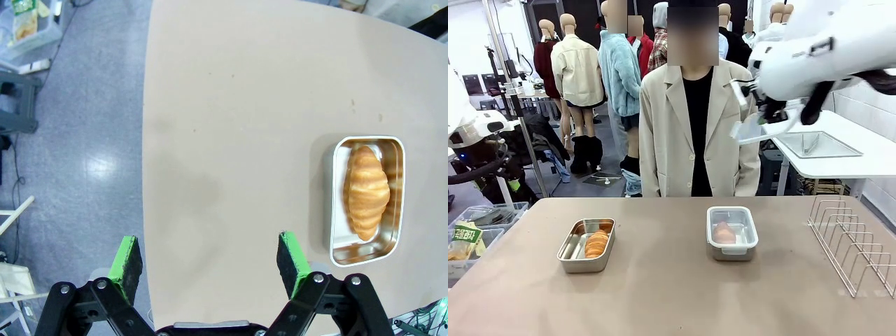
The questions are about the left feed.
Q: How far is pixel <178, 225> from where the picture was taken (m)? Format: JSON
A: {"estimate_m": 0.370}
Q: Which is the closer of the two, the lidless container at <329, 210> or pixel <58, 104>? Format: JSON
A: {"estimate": "lidless container at <329, 210>"}
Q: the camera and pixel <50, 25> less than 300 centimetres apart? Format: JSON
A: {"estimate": true}
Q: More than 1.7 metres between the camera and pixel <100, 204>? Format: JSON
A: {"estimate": false}
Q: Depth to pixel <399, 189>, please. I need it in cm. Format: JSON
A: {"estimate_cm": 32.0}
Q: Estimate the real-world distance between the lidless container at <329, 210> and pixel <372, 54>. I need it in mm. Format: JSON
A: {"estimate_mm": 274}
